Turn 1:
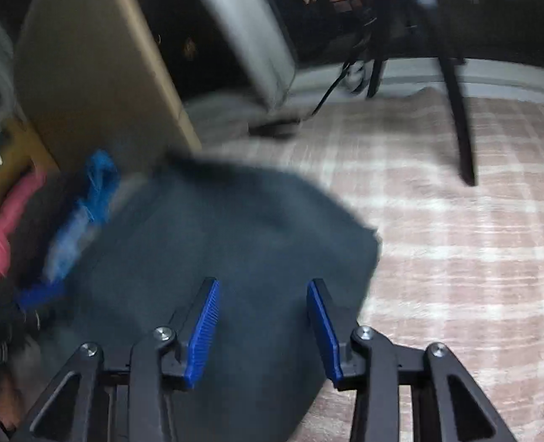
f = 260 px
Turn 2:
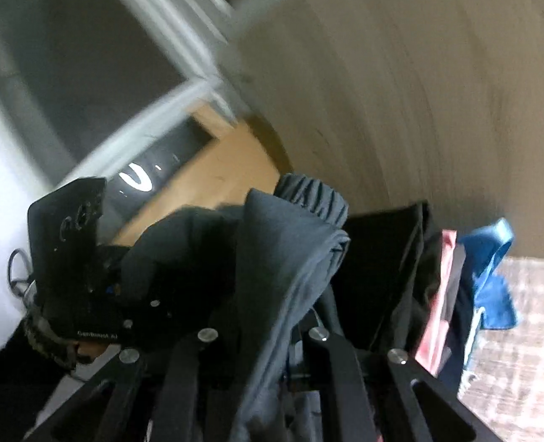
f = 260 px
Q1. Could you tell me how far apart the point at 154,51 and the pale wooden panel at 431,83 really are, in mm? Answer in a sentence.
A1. The estimated distance from the pale wooden panel at 431,83 to the point at 154,51 is 535 mm.

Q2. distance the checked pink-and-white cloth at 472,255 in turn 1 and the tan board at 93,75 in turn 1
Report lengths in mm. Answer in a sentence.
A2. The segment joining the checked pink-and-white cloth at 472,255 in turn 1 and the tan board at 93,75 in turn 1 has a length of 497 mm.

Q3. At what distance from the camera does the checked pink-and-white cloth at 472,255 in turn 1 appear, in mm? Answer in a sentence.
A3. In camera coordinates, the checked pink-and-white cloth at 472,255 in turn 1 has a depth of 137 mm.

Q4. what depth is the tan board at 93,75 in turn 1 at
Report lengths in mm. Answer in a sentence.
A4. The depth of the tan board at 93,75 in turn 1 is 279 mm.

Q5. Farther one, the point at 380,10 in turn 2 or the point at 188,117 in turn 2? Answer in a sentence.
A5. Of the point at 380,10 in turn 2 and the point at 188,117 in turn 2, the more remote from the camera is the point at 188,117 in turn 2.

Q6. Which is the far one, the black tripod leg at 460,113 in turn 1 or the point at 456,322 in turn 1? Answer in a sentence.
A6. Of the black tripod leg at 460,113 in turn 1 and the point at 456,322 in turn 1, the more distant from the viewpoint is the black tripod leg at 460,113 in turn 1.

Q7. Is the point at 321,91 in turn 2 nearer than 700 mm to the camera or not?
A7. Yes.

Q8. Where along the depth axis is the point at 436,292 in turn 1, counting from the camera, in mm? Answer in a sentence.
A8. The z-distance from the camera to the point at 436,292 in turn 1 is 136 mm.

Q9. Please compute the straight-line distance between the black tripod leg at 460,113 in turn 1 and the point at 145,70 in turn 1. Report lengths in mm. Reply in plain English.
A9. Straight-line distance, the black tripod leg at 460,113 in turn 1 to the point at 145,70 in turn 1: 337 mm.

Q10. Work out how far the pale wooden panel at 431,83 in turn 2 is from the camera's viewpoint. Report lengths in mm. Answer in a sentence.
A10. Along the camera's viewing axis, the pale wooden panel at 431,83 in turn 2 is 209 mm out.

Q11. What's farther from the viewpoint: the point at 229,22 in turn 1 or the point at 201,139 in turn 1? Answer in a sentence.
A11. Looking at the point at 229,22 in turn 1 and the point at 201,139 in turn 1, the one further back is the point at 201,139 in turn 1.

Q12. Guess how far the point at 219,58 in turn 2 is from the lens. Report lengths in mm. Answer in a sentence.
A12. The camera is separated from the point at 219,58 in turn 2 by 414 mm.

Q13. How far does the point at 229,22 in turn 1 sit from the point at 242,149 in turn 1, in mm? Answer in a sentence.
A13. Between the point at 242,149 in turn 1 and the point at 229,22 in turn 1, the distance is 172 mm.

